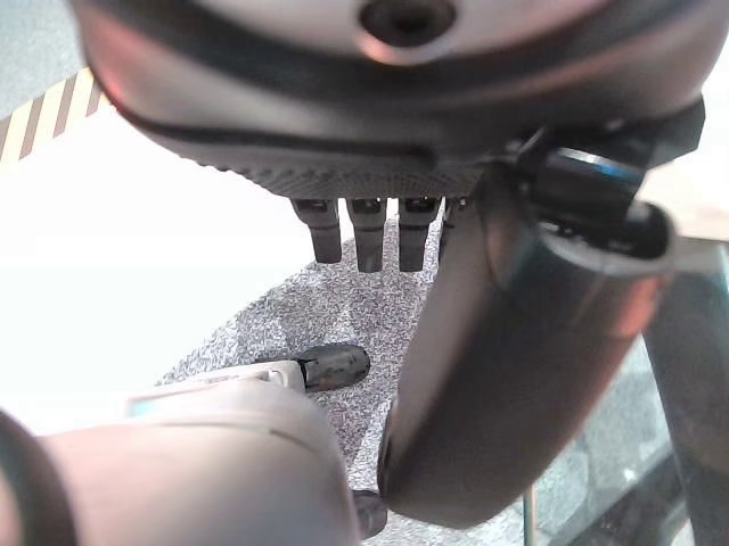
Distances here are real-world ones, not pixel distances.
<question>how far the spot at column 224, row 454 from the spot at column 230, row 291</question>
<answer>My estimate is 516 millimeters.</answer>
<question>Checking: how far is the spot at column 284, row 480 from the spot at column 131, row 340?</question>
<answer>About 570 millimeters apart.</answer>
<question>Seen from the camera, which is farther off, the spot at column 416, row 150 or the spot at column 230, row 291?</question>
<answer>Farther: the spot at column 230, row 291</answer>
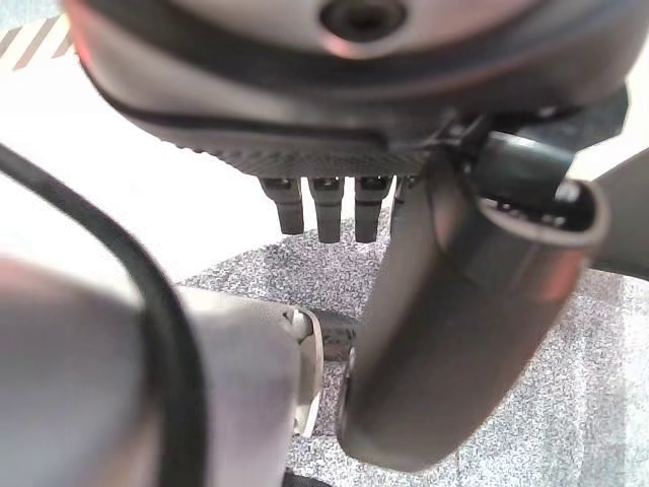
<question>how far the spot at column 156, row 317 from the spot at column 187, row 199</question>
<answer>My estimate is 446 millimeters.</answer>
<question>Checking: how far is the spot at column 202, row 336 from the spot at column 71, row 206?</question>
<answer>About 62 millimeters apart.</answer>
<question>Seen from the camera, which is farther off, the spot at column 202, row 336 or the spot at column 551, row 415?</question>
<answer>Farther: the spot at column 551, row 415</answer>
